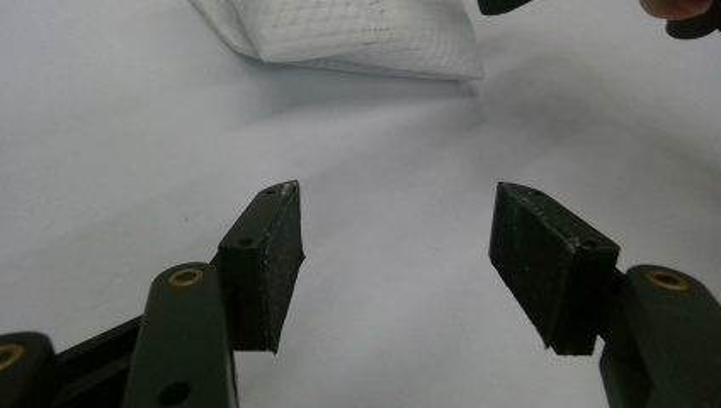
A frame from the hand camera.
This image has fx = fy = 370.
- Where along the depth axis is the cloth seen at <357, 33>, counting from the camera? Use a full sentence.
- Seen from the camera, the cloth seen at <357, 33> lies at a depth of 17.5 centimeters.
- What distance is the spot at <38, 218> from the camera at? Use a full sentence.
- Relative to the camera, the spot at <38, 218> sits at a depth of 13.7 centimeters.
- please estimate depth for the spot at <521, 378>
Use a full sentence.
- The camera's distance to the spot at <521, 378> comes out to 16.8 centimeters.
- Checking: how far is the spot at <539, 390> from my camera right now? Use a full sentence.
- The distance between the lens and the spot at <539, 390> is 16.9 centimeters.
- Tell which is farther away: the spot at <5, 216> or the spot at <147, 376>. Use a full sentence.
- Out of the spot at <5, 216> and the spot at <147, 376>, the one further from the camera is the spot at <5, 216>.
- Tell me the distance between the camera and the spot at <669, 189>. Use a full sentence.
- The depth at the spot at <669, 189> is 27.1 centimeters.
